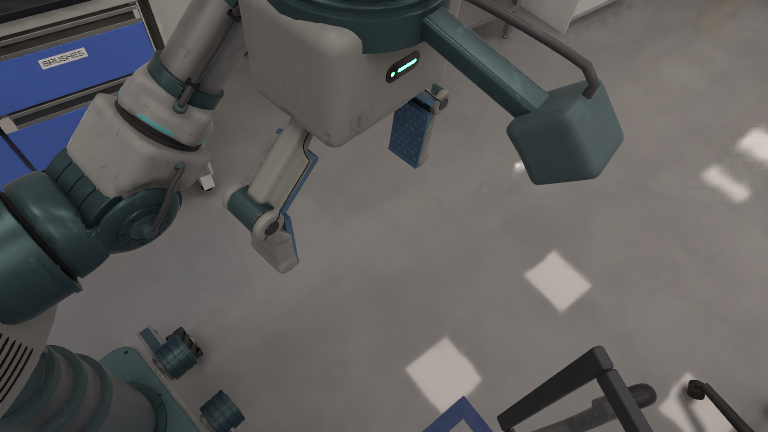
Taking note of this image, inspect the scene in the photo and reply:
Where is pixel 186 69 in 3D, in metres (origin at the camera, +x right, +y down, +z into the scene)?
(-0.179, -0.132, 0.405)

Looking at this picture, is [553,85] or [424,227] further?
[553,85]

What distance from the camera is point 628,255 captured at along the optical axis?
1.73 m

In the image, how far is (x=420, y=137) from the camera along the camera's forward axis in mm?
266

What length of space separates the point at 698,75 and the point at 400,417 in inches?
96.15

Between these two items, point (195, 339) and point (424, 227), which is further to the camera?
point (424, 227)

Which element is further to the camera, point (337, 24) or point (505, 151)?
point (505, 151)

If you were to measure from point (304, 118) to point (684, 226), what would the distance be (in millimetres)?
2094

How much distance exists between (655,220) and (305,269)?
143.1 cm

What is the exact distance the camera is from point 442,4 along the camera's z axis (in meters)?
0.15

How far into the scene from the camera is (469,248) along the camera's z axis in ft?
5.55

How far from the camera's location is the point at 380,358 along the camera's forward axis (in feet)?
4.68

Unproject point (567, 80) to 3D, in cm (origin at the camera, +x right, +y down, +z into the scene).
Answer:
(95.8, -70.7, 233.7)

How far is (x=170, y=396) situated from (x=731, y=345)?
1.76 metres

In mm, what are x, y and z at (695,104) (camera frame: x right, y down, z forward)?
(1606, -575, 2308)

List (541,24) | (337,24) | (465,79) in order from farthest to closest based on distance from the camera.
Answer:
(541,24)
(465,79)
(337,24)

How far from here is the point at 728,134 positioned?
7.196 feet

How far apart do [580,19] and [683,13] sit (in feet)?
2.41

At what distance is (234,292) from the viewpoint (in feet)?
4.97

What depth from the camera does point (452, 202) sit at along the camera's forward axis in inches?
71.34

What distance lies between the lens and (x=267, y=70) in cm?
16.9

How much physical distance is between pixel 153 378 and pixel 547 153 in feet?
3.47

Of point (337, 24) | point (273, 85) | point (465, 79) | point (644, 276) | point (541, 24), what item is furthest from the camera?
point (541, 24)
